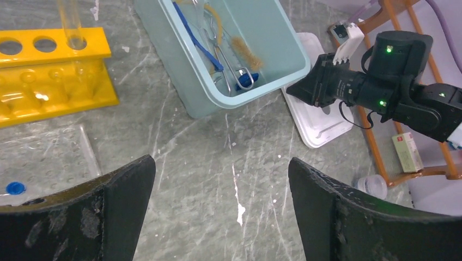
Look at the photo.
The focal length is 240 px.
1. Picture this frame reflected across its horizontal center line. On which side of the brush seen at (239,46), right or left, does the blue cap seen at (14,187) land?
[1] right [2] left
2
2. From the camera's view, the space between the blue cap seen at (14,187) and the brush seen at (239,46) lies on which side of the brush seen at (239,46), right or left?
[1] left [2] right
1
